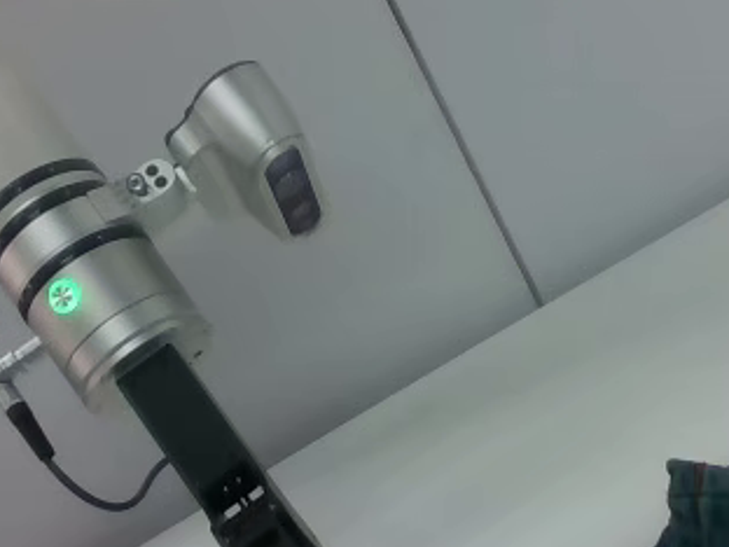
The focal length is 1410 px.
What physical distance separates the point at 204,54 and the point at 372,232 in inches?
5.78

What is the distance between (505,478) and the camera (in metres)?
0.671

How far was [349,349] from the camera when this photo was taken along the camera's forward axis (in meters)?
0.875

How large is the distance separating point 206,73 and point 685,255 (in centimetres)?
30.2

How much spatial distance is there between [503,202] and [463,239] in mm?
35

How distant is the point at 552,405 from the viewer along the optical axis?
72.6 centimetres

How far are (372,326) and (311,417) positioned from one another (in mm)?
68

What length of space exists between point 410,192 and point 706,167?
20.1 cm

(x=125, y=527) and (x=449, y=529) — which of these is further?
(x=125, y=527)

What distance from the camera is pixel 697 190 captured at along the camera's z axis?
92.0 centimetres

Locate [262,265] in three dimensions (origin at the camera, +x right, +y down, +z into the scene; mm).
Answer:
(-61, -5, 852)

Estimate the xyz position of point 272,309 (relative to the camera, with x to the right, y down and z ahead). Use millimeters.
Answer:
(-56, 22, 858)

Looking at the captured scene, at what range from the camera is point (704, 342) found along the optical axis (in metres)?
0.708

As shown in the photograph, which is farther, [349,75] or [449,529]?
[349,75]

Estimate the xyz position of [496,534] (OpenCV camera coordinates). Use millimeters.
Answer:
(58, 115, 620)

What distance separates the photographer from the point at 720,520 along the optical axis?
19.73 inches

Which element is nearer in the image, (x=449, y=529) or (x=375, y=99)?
(x=449, y=529)

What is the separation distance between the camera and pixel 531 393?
755mm

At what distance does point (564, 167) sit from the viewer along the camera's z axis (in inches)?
35.16

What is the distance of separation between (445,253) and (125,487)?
0.242 meters

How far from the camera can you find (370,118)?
0.855 m
